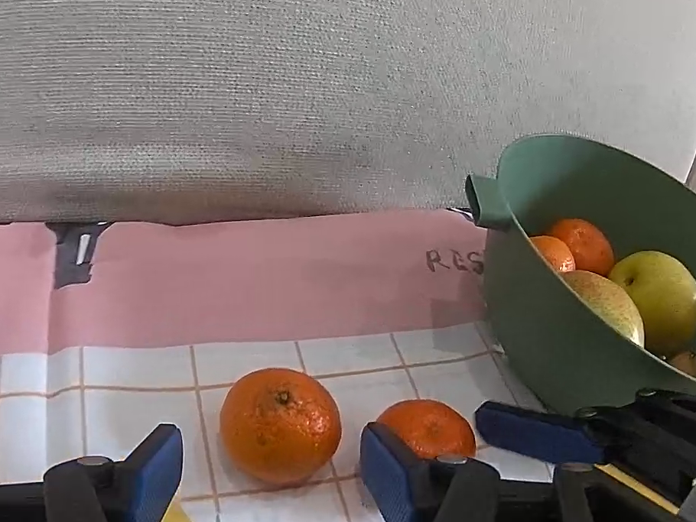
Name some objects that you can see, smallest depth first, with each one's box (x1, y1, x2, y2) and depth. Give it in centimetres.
orange fruit: [220, 368, 341, 485], 19.9 cm
orange fruit: [378, 399, 476, 459], 20.2 cm
green apple: [563, 271, 645, 345], 23.0 cm
orange fruit: [530, 235, 577, 273], 27.8 cm
orange fruit: [545, 218, 615, 277], 30.0 cm

